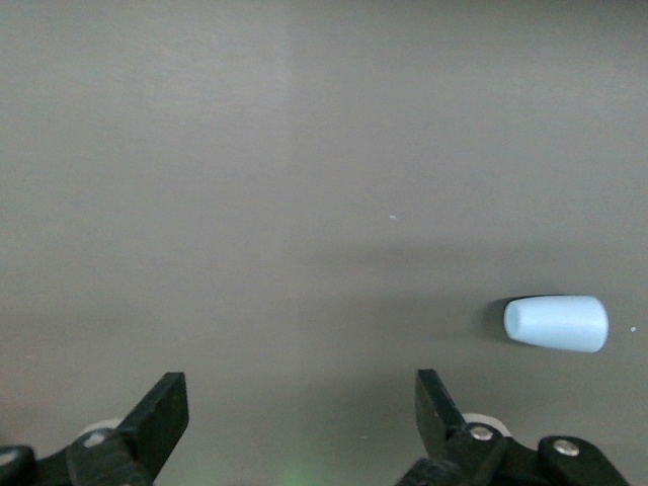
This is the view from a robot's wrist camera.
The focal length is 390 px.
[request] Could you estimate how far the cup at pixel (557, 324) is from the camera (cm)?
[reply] About 51.1 cm.
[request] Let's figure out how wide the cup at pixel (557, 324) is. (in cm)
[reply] Probably around 6.9 cm.
